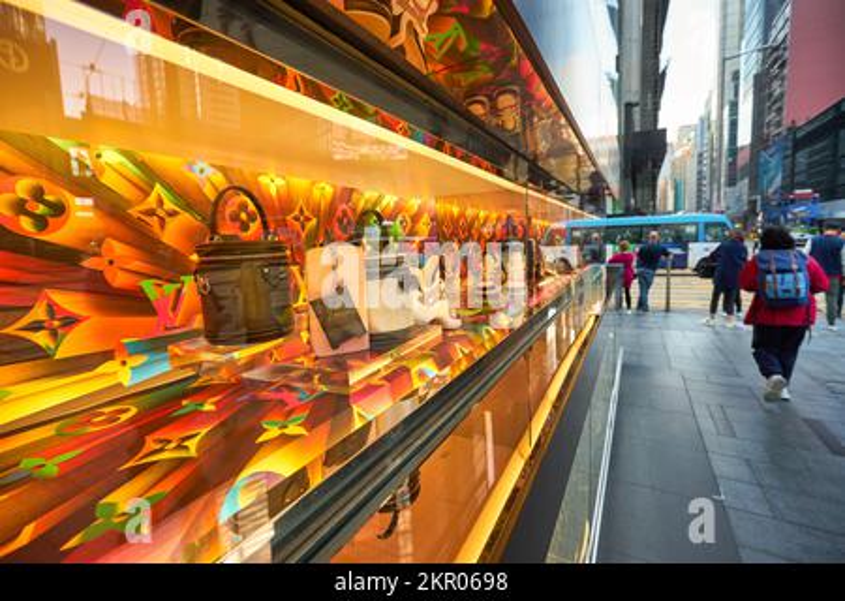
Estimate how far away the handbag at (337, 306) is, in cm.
85.9
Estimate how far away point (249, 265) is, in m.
0.77
